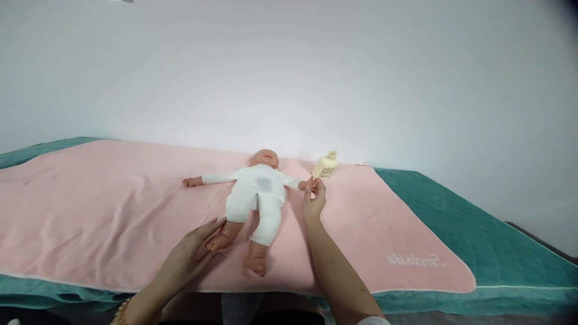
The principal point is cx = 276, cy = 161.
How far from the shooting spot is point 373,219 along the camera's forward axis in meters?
0.43

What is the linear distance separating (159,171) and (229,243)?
430 millimetres

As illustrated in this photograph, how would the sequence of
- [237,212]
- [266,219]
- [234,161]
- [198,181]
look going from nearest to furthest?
[237,212]
[266,219]
[198,181]
[234,161]

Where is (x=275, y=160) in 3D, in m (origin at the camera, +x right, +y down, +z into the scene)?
(-0.004, -0.004, 0.534)

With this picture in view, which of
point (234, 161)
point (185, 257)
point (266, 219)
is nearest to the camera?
point (185, 257)

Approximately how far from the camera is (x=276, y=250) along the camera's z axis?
1.059ft

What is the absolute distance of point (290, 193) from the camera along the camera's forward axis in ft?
1.62

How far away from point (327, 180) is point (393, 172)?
45.6cm

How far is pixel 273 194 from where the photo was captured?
410 mm

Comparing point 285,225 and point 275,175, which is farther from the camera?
point 275,175

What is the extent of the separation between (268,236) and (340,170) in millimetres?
509

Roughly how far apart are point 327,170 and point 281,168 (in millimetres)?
196

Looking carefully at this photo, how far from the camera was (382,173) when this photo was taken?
2.423ft

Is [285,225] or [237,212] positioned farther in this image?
[285,225]

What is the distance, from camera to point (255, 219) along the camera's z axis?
391 mm

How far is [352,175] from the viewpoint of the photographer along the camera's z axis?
2.102ft

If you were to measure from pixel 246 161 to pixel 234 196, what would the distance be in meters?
0.32

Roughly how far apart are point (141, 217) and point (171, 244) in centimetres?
12.7

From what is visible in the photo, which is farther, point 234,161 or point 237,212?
point 234,161

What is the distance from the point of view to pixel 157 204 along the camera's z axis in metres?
0.39

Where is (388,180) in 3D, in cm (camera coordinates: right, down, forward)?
(54.1, 12.3, 68.7)

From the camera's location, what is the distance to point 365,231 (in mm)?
395

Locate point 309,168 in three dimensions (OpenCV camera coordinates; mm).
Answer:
(148, 42, 645)
